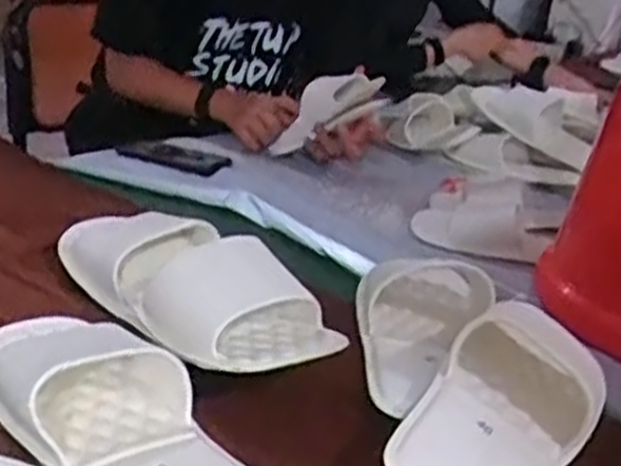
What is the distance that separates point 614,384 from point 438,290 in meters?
0.252

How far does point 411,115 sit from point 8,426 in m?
1.181

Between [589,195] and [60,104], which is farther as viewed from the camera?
[60,104]

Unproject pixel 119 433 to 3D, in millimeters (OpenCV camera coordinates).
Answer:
(-107, 112, 467)

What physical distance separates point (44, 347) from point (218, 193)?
55.4 centimetres

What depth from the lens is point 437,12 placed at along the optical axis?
2153 mm

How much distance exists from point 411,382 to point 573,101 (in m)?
1.109

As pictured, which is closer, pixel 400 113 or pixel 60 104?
pixel 400 113

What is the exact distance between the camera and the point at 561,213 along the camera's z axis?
1210 mm

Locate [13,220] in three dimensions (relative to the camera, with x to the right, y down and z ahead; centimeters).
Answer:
(-25.7, -1.0, 72.1)

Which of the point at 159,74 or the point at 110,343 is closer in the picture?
the point at 110,343

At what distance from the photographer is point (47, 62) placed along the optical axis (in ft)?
5.838

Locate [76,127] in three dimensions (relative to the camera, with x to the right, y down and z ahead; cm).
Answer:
(-47.1, -21.3, 168.1)

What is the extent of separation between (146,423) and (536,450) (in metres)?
0.230

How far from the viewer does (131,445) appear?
45.5 centimetres

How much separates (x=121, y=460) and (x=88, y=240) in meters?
0.265

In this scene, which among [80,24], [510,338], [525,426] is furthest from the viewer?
[80,24]

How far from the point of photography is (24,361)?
1.668ft

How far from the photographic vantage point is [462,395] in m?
0.515

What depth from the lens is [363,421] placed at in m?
0.521

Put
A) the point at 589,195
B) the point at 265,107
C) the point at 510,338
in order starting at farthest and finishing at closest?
the point at 265,107, the point at 589,195, the point at 510,338

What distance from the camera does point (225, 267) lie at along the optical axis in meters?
0.582

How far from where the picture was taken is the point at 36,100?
1.829 m
